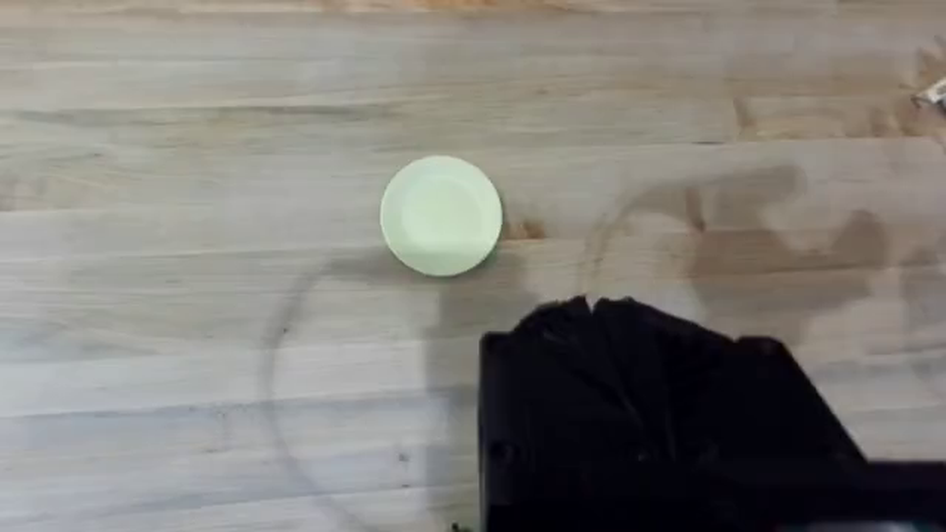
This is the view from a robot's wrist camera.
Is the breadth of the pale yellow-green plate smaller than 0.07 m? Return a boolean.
False

